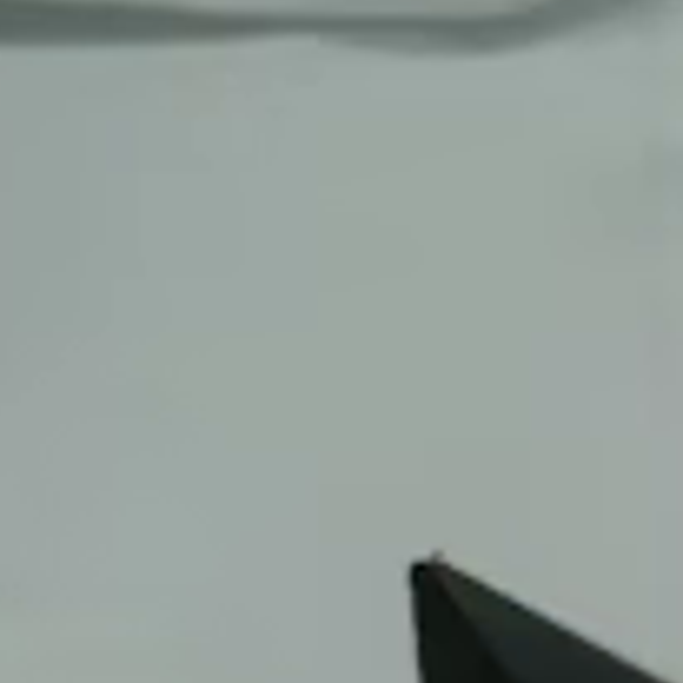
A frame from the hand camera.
how far away is the spot at x=308, y=202 from the camera in this shot
Measure in cm. Return JSON. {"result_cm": 25.6}
Estimate the distance that separates the spot at x=222, y=268 and the spot at x=421, y=606. Measure in cm. Return JSON. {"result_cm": 9.0}
Out of the spot at x=421, y=606 and the spot at x=460, y=533, which is closer in? Return JSON. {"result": "spot at x=421, y=606"}
Please tell me the depth of the spot at x=135, y=195 as seen from the camera. Measure in cm. Return JSON. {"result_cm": 26.8}
distance from camera to the spot at x=314, y=308? Measure in cm. Return JSON. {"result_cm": 26.2}
Need depth of the spot at x=222, y=268 from the camera. Measure in cm. Return JSON. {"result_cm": 26.7}
